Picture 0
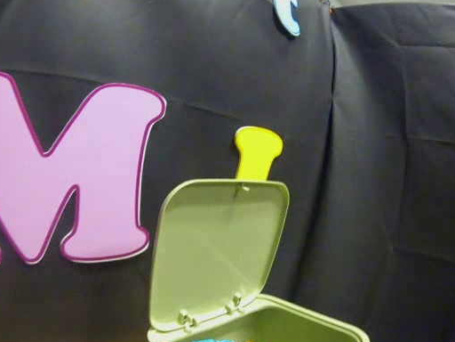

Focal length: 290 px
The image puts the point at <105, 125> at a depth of 0.381 m.
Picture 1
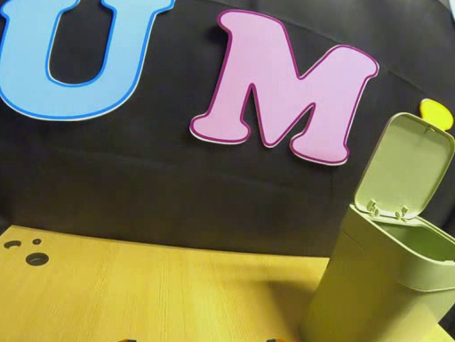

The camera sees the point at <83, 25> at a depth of 0.388 m.
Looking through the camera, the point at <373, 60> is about 0.532 m away.
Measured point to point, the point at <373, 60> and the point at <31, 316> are 0.875 m apart.
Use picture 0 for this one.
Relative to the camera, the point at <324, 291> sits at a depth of 0.855 m.
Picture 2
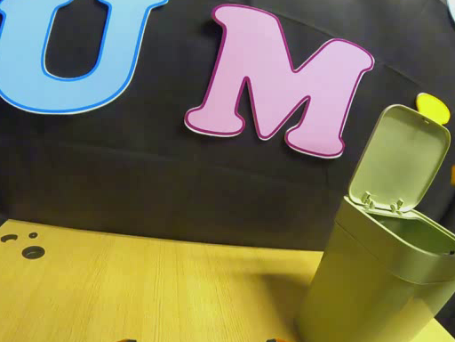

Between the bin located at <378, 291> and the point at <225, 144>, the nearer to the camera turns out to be the bin located at <378, 291>.
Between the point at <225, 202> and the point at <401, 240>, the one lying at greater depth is the point at <225, 202>.
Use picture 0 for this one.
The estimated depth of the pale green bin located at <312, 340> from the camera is 0.312 m.
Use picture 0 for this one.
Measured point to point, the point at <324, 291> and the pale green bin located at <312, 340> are 0.618 m apart.
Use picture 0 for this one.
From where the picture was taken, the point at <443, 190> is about 0.687 m away.
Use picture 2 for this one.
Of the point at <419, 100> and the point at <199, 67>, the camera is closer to the point at <199, 67>.
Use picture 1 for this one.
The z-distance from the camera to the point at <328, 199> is 0.638 m.
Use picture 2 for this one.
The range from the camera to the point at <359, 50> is 0.517 m.
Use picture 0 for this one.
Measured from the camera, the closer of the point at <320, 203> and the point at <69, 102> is the point at <69, 102>.
